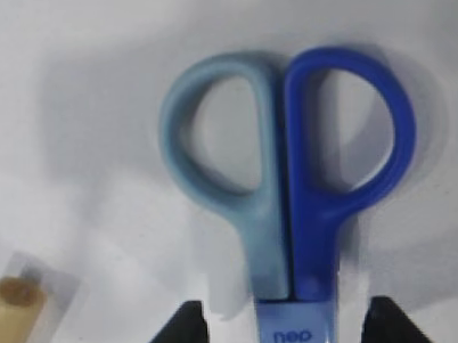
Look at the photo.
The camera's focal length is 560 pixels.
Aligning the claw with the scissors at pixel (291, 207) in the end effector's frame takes 0 inches right and 1 inch up.
